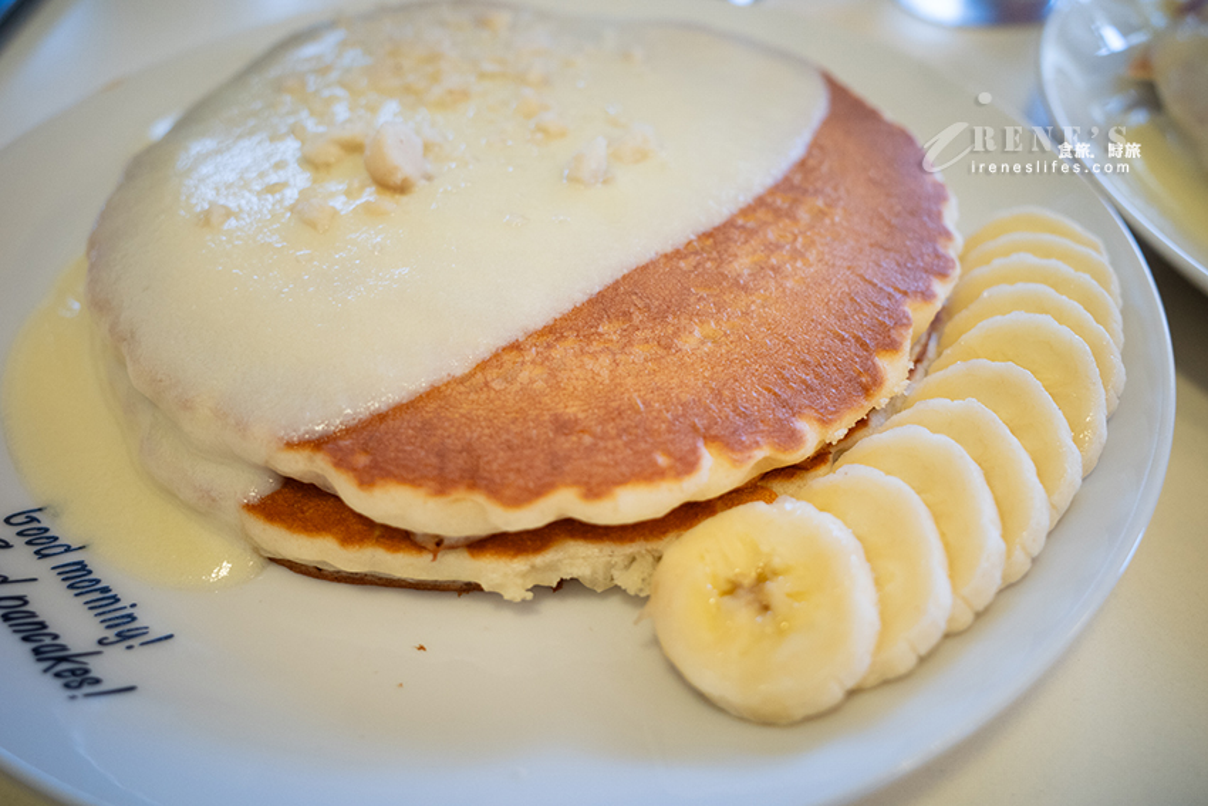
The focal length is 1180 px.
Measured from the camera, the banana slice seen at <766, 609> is sixteen centimetres away.
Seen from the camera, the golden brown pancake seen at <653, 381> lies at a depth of eighteen centimetres.
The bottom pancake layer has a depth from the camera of eighteen centimetres.
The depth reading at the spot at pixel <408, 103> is twenty-three centimetres.
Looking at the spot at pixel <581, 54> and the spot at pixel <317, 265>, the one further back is the spot at pixel <581, 54>.
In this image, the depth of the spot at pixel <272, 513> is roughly eighteen centimetres.
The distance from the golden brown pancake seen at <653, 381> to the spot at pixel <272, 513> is six centimetres.
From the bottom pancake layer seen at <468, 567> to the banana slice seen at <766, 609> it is five centimetres.
